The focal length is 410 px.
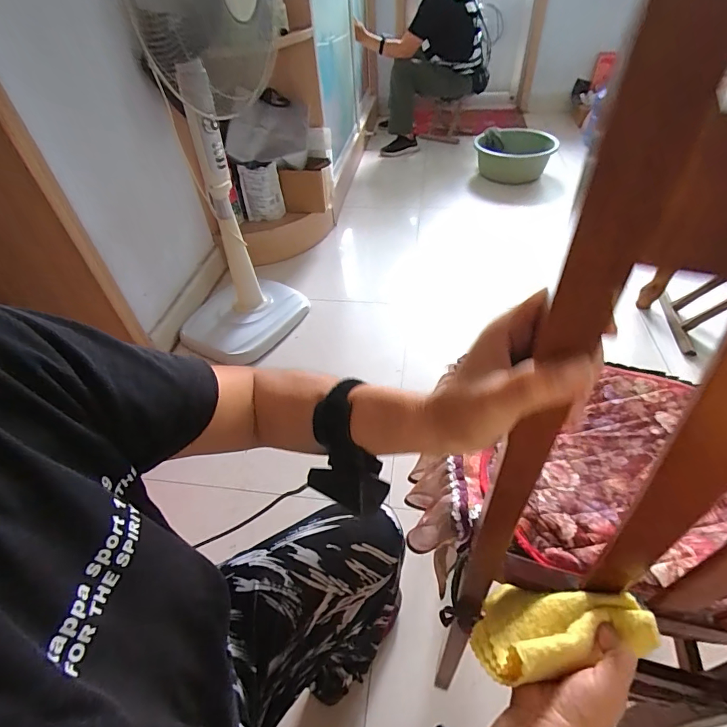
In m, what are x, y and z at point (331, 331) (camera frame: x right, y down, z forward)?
(-0.128, -0.128, 1.638)

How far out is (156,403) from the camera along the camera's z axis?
279 mm

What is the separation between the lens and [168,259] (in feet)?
4.361

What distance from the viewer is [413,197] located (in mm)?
2130

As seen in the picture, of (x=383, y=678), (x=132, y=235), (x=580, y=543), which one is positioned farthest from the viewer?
(x=132, y=235)

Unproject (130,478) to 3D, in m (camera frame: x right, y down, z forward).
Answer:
(-0.156, 0.077, 0.274)

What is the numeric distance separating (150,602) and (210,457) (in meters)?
0.839

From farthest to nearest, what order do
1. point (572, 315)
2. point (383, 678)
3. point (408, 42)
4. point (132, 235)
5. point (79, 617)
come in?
point (408, 42), point (132, 235), point (383, 678), point (79, 617), point (572, 315)

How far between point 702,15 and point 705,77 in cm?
1.7

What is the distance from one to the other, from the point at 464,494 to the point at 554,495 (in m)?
0.114

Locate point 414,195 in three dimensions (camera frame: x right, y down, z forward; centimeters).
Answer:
(26.6, -87.0, 213.0)

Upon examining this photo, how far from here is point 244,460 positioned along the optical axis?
3.472 ft

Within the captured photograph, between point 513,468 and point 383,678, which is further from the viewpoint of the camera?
point 383,678

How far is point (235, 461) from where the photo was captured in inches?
41.57

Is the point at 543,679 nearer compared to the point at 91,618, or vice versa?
the point at 91,618

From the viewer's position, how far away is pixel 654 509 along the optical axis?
269mm

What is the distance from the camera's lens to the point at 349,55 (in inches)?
77.52

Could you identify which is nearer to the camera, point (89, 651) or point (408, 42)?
point (89, 651)

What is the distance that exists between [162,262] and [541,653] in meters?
1.386

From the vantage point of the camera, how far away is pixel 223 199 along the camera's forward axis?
3.673ft

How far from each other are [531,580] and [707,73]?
15.86 inches

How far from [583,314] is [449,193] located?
2.128 m

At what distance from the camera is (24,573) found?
18.9 cm
